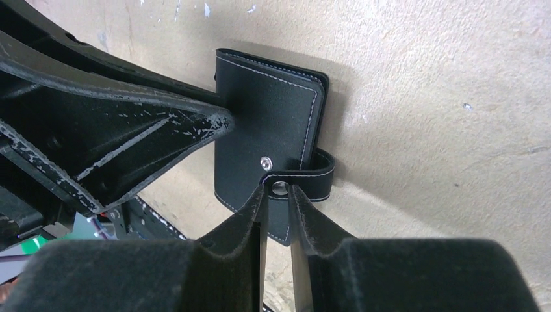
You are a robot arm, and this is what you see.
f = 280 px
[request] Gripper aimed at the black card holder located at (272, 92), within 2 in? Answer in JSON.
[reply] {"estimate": true}
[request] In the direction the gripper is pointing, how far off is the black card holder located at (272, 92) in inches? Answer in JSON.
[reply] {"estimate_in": 1.6}
